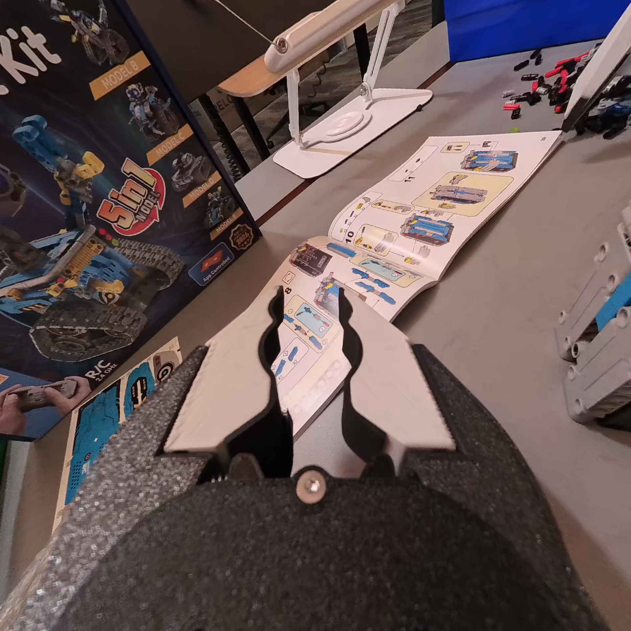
| sensor-to-point 609,410 distance (centimeters) | 10.9 |
| estimated depth of the large dark kit box seen at 102,204 (centimeters) | 21.4 |
| deeper of the grey table seen at 495,341 and the blue sticker sheet seen at 102,427 | blue sticker sheet |
| which farther the open instruction booklet seen at 444,204 or the white desk lamp seen at 341,136 | white desk lamp |
